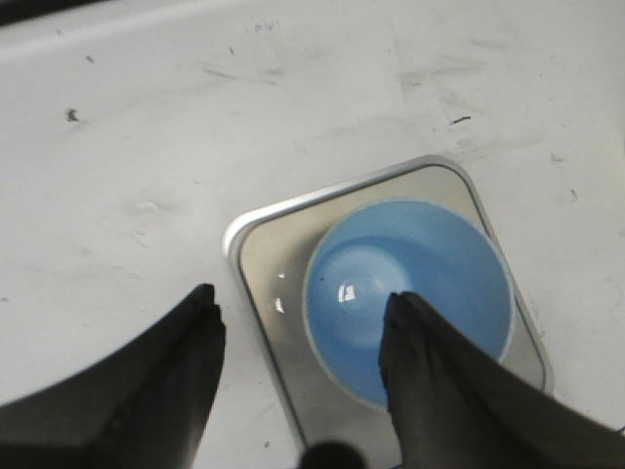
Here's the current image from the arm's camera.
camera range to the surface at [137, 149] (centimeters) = 28.1
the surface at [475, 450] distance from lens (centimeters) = 7.5
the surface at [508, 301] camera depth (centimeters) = 17.2
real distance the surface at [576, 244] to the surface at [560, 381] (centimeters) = 8.6
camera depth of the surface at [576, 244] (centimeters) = 30.9
